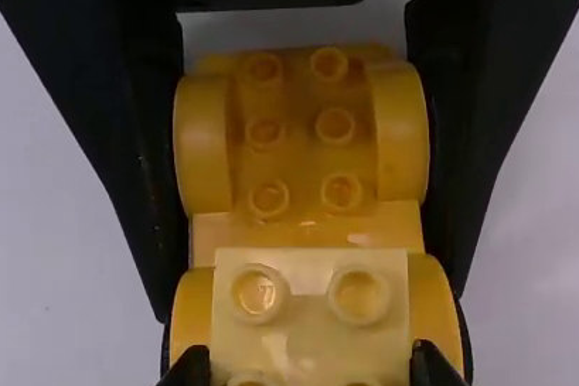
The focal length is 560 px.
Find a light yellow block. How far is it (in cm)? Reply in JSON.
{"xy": [309, 323], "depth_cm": 8.9}
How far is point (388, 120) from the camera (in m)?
0.113
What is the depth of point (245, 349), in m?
0.088
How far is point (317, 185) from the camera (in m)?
0.119
